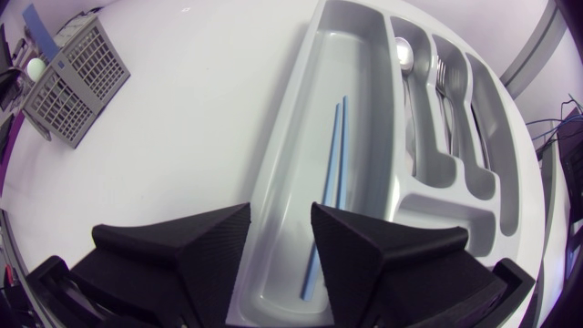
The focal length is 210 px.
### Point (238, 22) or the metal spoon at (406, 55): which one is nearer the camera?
The metal spoon at (406, 55), I think.

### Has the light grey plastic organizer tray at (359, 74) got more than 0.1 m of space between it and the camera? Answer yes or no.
Yes

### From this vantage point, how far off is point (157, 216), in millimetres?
The depth is 154 mm.

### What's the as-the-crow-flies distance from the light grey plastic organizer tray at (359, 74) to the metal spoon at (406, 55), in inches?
roughly 3.2 in

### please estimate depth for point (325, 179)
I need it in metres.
The depth is 0.167 m.

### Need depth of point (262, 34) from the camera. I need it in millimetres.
I'd say 257 mm.

